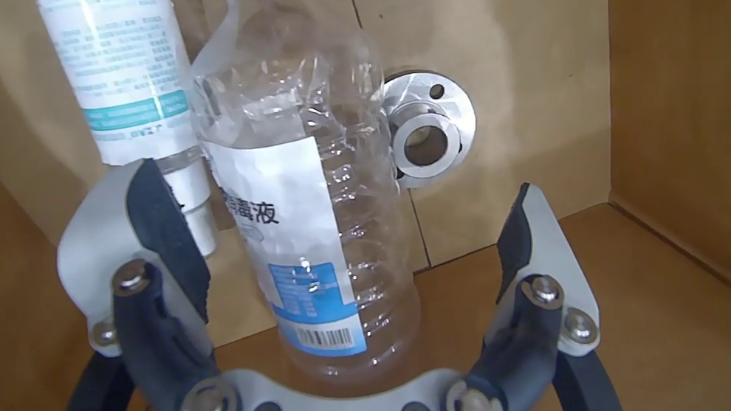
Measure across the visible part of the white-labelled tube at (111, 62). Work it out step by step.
Real span ~ 4.3 cm
Opposite edges: (68, 78), (181, 37)
Span in the image = sqrt((181 - 68)**2 + (78 - 37)**2) = 120 px
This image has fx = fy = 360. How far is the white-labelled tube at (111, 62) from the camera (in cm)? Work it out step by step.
Distance from the camera = focal length * real span / span in the image = 360 * 4.3 / 120 = 12.9 cm
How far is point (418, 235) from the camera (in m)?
0.19
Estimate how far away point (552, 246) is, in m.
0.10
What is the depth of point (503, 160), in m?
0.18
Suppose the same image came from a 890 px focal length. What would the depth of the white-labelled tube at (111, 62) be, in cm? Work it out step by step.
Distance from the camera = focal length * real span / span in the image = 890 * 4.3 / 120 = 31.9 cm
